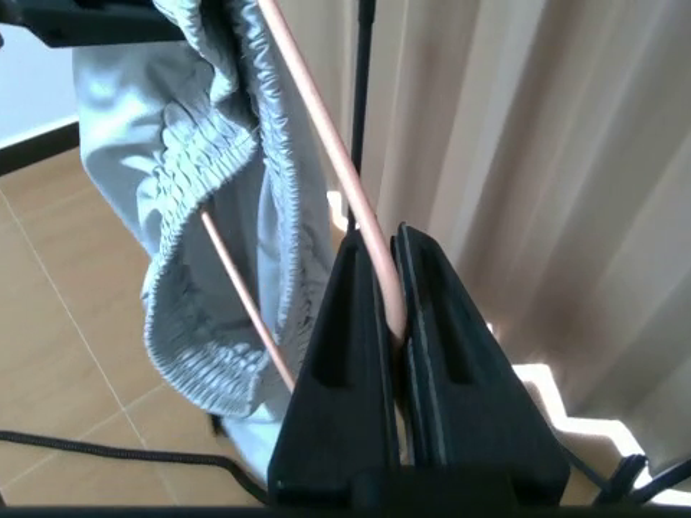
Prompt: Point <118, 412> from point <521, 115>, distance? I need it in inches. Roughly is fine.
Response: 40 in.

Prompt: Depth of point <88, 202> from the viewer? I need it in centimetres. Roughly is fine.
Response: 147 cm.

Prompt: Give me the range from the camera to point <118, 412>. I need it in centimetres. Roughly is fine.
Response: 105 cm.

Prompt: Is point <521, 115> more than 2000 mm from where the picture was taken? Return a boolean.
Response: False

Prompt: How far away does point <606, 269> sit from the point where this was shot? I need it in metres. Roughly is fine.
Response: 0.79 m.

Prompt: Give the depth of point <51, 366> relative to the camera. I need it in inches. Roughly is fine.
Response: 44 in.

